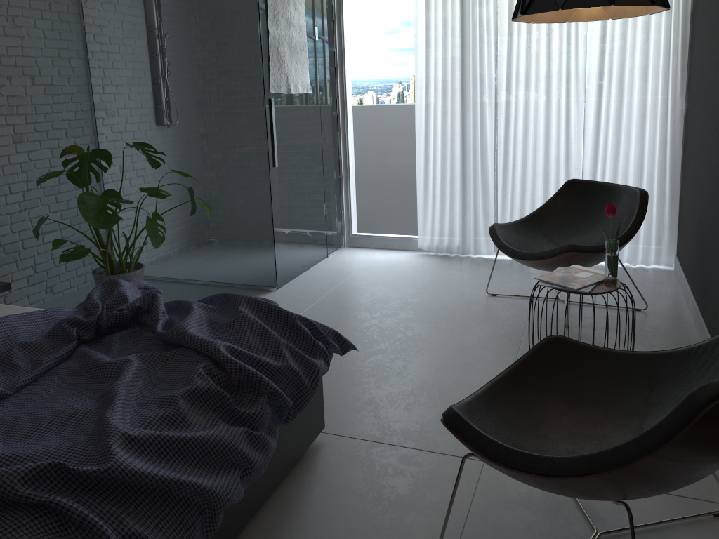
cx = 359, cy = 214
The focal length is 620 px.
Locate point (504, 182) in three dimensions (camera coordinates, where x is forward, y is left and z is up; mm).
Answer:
(4570, -1068, 231)

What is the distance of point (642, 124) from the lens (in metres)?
4.17

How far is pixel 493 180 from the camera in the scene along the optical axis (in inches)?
183

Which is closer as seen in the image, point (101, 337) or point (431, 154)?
point (101, 337)

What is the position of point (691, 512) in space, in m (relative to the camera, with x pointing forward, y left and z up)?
(1.90, -1.02, -0.91)

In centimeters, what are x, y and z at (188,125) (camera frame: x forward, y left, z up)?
(417, 115, 60)

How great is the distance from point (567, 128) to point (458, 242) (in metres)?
1.19

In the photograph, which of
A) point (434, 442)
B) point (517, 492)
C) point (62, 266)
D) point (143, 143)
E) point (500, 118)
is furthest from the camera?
point (500, 118)

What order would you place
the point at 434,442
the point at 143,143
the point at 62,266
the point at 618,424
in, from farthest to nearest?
the point at 62,266
the point at 143,143
the point at 434,442
the point at 618,424

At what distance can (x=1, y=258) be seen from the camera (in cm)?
380

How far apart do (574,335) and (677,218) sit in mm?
1570

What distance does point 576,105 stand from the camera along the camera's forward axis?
4323 mm

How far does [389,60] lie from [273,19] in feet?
3.92

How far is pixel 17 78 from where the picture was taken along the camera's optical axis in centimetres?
386

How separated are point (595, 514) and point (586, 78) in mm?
3118

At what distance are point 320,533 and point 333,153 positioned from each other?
343cm

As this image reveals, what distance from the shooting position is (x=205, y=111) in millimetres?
4098

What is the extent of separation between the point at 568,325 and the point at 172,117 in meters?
2.84

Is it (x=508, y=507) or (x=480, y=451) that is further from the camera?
(x=508, y=507)

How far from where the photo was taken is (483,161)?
4.61 m

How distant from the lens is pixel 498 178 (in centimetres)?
464

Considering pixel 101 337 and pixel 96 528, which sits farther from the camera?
pixel 101 337

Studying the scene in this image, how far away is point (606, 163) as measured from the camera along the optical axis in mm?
4336
